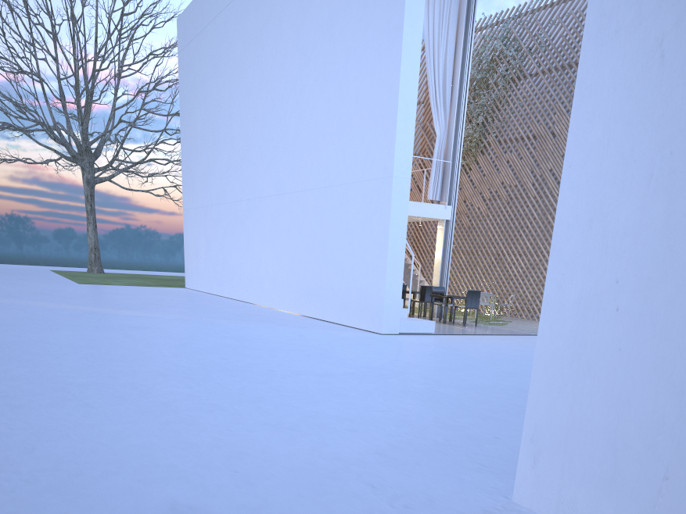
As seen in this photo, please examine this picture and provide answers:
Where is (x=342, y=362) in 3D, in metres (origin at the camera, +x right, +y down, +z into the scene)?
(-0.01, 0.68, 4.40)

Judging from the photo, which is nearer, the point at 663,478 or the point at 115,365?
the point at 663,478

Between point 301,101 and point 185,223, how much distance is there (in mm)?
5419

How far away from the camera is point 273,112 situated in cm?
912

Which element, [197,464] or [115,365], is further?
[115,365]

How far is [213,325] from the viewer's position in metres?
6.41

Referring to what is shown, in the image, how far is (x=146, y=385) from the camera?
324 cm

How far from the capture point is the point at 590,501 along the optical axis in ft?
5.01

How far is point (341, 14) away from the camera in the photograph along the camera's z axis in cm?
753

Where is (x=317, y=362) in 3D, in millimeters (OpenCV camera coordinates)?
(-169, 670, 4343)

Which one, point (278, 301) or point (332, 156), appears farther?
point (278, 301)

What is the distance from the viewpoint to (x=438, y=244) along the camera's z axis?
9077 millimetres

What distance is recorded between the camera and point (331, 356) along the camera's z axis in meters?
4.68

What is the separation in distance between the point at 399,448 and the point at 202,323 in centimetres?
457

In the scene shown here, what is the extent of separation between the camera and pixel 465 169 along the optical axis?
11428mm

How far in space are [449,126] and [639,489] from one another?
7.97m

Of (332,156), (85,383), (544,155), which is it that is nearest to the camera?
(85,383)

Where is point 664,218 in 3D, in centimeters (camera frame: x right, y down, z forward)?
(69, -8, 149)

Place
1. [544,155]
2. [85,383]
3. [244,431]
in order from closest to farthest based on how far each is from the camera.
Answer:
[244,431] → [85,383] → [544,155]

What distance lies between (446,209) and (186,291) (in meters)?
5.18

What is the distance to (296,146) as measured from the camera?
27.7 ft

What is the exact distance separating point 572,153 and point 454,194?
7.35 meters

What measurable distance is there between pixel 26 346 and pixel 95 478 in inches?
114
